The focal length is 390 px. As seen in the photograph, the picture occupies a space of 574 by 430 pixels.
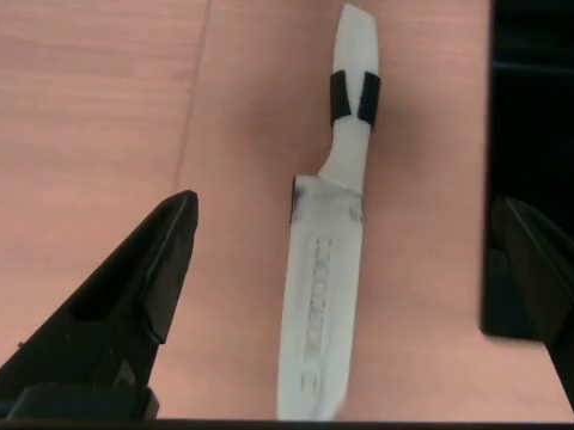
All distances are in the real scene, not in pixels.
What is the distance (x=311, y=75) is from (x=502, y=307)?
0.590 feet

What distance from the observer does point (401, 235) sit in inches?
8.68

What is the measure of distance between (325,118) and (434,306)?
129 millimetres

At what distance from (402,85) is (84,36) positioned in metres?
0.219

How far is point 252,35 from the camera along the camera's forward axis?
263 mm

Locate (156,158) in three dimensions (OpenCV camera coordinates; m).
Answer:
(-0.081, -0.035, 0.251)

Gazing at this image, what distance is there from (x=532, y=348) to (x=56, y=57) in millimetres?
349

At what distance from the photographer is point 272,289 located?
223mm

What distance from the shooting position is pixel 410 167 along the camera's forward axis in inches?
9.00

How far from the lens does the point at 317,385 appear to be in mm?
201

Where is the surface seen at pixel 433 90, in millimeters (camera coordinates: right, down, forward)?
(92, -78, 238)

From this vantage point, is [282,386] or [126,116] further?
[126,116]

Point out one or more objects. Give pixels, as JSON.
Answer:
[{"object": "knife", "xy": [333, 287]}]

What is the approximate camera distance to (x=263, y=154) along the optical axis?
0.796ft

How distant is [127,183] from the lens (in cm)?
24.9

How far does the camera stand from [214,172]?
0.801 feet
